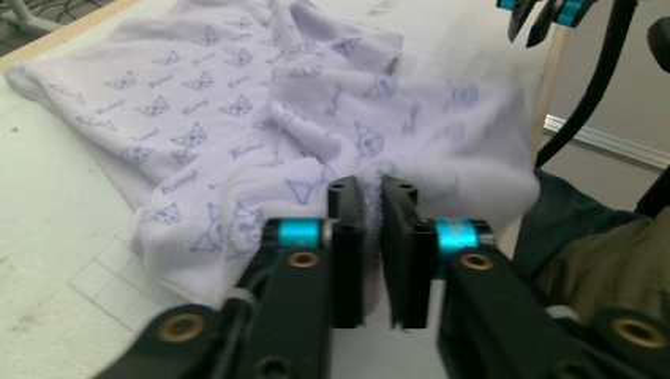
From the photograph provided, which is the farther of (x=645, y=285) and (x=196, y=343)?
(x=645, y=285)

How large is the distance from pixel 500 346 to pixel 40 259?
0.294 meters

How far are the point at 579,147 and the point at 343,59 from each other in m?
1.222

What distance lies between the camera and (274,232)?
82 mm

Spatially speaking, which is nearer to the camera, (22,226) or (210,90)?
(22,226)

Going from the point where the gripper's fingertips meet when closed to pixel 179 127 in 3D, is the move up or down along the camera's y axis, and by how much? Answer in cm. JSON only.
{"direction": "up", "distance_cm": 6.5}

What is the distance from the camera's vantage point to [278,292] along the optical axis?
0.197ft

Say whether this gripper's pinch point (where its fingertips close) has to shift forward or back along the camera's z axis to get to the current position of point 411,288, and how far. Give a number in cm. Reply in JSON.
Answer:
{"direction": "back", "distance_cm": 3.3}

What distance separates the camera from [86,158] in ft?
0.950

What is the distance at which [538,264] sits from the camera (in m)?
0.341

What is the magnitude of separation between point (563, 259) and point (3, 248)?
1.505 feet

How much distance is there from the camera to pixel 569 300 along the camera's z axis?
0.945 ft

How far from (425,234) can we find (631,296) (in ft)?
0.905

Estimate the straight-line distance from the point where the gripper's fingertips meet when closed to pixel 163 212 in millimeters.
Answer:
152

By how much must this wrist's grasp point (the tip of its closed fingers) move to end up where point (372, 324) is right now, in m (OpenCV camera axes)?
(0.013, 0.076, 0.098)

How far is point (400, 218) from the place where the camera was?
8.4 cm

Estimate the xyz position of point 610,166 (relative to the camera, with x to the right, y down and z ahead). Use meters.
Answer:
(0.941, -0.079, 1.161)

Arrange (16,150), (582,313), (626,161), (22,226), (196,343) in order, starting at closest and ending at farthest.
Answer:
(196,343) < (22,226) < (582,313) < (16,150) < (626,161)

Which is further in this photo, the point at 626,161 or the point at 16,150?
the point at 626,161

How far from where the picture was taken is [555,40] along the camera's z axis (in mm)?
409

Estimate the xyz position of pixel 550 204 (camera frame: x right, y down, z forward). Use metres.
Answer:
(0.237, 0.016, 0.375)

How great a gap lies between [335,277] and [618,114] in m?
1.452

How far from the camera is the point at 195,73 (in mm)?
361

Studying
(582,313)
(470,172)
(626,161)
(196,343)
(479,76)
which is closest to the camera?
(196,343)

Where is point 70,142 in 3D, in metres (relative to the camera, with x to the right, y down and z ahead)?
(-0.235, -0.041, 0.301)

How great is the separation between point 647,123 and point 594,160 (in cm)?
17.9

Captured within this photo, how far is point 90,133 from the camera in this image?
0.966 ft
